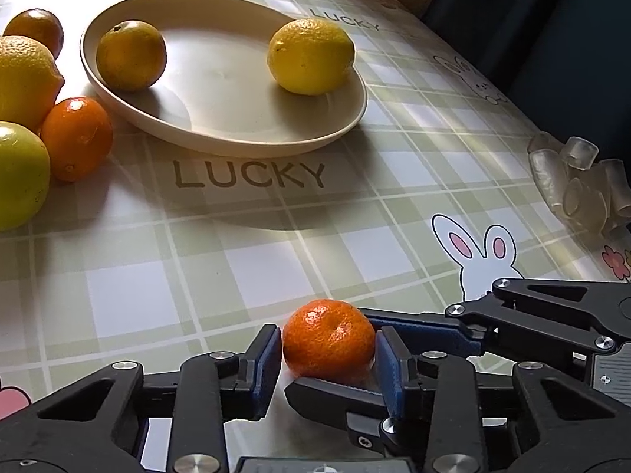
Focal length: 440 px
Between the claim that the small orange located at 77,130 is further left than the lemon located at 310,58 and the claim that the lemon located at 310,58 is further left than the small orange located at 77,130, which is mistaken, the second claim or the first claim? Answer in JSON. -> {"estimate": "the second claim"}
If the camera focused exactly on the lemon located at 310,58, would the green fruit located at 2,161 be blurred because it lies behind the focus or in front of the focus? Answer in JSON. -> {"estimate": "in front of the focus"}
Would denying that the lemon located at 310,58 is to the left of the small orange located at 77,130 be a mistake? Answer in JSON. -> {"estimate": "no"}
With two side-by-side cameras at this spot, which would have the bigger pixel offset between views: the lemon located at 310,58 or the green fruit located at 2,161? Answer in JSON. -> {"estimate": "the green fruit"}
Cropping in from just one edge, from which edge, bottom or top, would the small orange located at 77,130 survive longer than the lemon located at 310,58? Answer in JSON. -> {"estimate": "top"}
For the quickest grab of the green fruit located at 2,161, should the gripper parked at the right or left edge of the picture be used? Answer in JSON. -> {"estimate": "left"}
